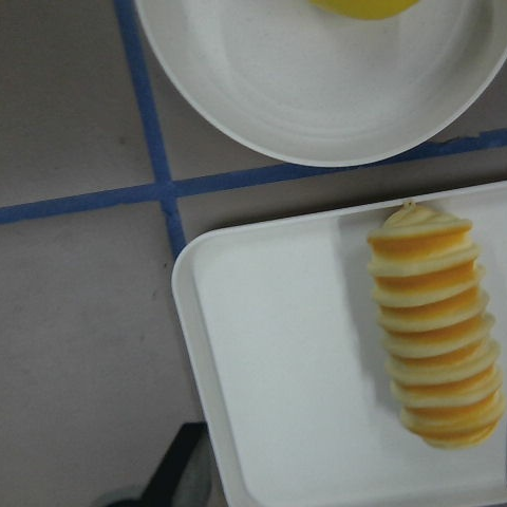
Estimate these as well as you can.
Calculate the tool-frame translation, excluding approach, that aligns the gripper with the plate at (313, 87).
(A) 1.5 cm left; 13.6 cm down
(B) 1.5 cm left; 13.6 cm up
B
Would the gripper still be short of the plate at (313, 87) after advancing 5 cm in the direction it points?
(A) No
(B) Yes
B
